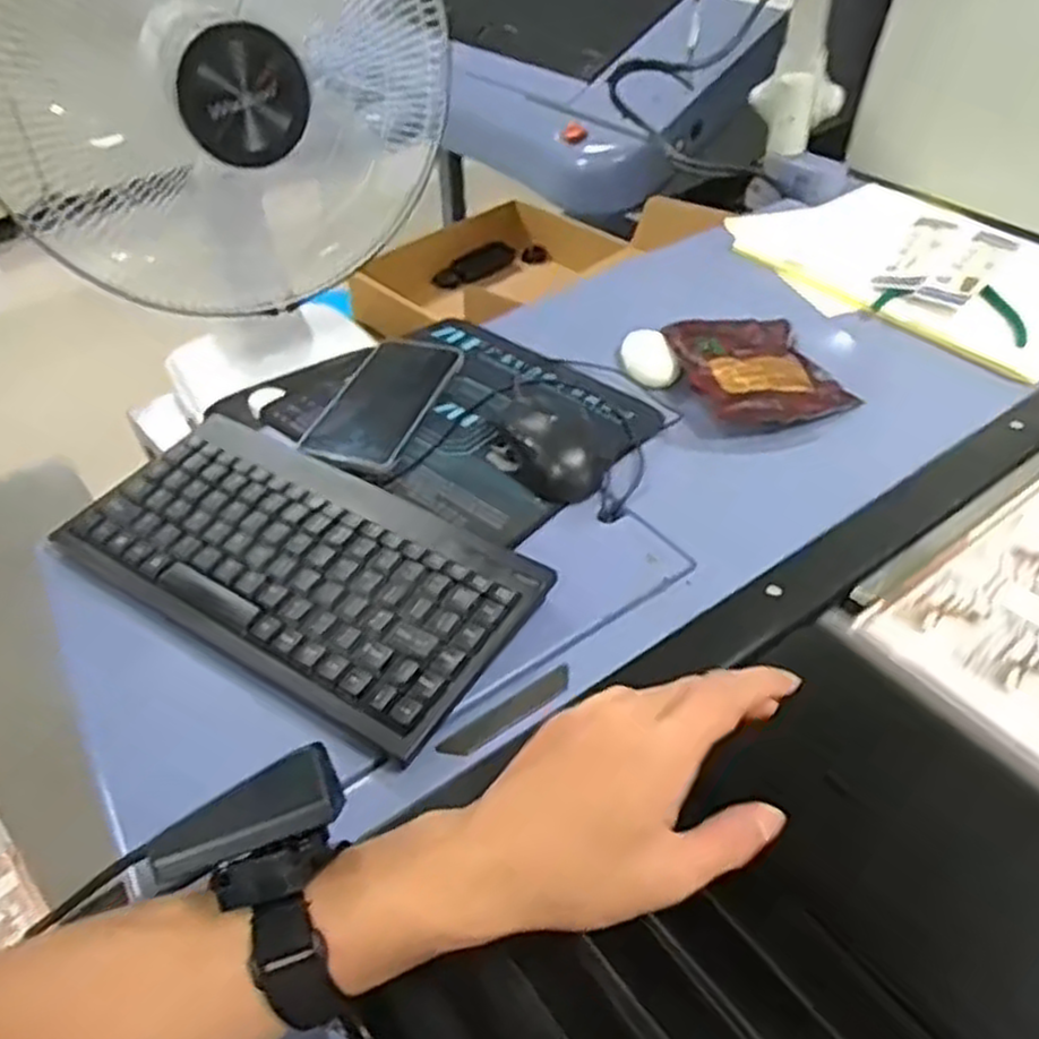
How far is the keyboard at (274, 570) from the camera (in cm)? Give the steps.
Edges: (143, 465), (480, 675)
Real span across the view ~ 24.5 cm
Span in the image = sqrt((480 - 143)**2 + (675 - 465)**2) = 397 px
Focal length ~ 850 px
Distance from the camera = focal length * real span / span in the image = 850 * 24.5 / 397 = 52.5 cm
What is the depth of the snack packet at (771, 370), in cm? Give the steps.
Edges: (662, 330), (860, 403)
Real span across the view ~ 17.8 cm
Span in the image = sqrt((860 - 662)**2 + (403 - 330)**2) = 211 px
Distance from the camera = focal length * real span / span in the image = 850 * 17.8 / 211 = 71.7 cm
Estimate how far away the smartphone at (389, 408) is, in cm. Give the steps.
Edges: (421, 341), (337, 466)
Real span across the view ~ 11.7 cm
Span in the image = sqrt((421 - 337)**2 + (466 - 341)**2) = 151 px
Distance from the camera = focal length * real span / span in the image = 850 * 11.7 / 151 = 65.9 cm
